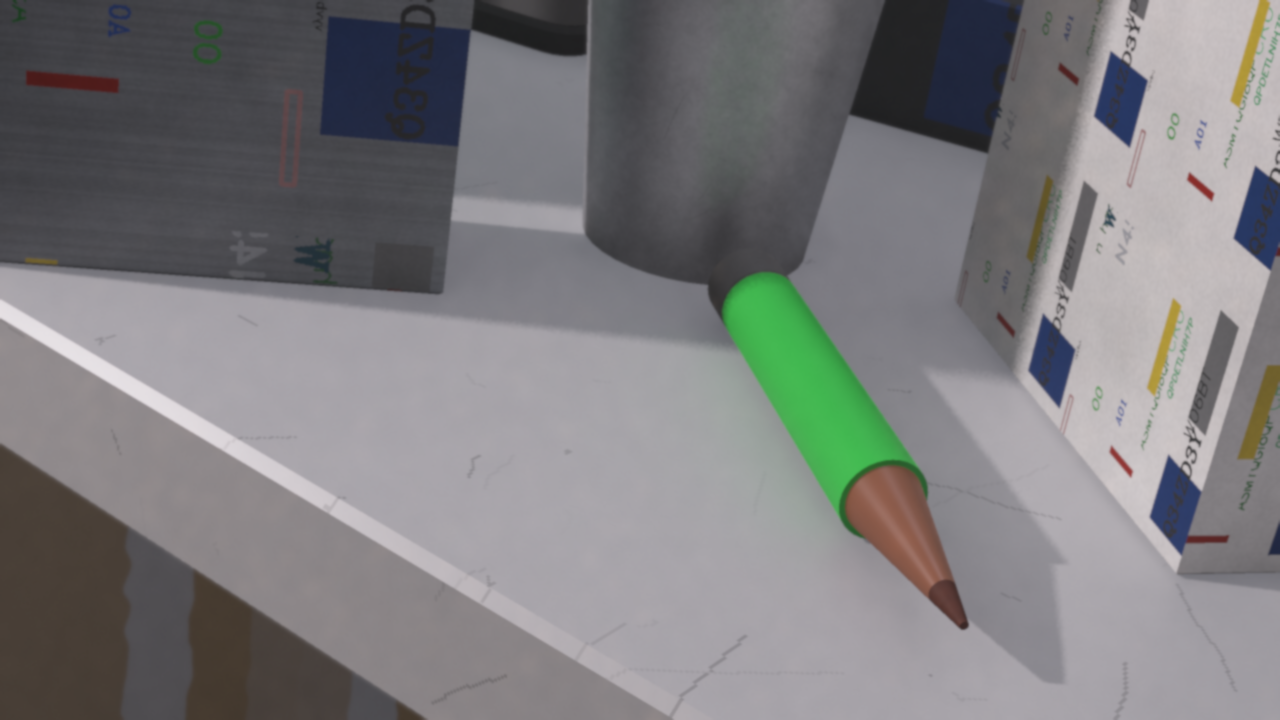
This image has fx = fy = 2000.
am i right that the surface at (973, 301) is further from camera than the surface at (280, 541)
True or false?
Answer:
true
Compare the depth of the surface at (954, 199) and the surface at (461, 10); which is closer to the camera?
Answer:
the surface at (461, 10)
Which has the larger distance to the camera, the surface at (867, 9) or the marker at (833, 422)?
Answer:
the surface at (867, 9)
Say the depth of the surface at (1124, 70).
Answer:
about 34.9 cm
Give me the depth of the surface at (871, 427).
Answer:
about 32.9 cm
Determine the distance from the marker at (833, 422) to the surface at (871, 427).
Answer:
about 0.7 cm
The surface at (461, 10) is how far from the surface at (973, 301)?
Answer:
about 12.2 cm
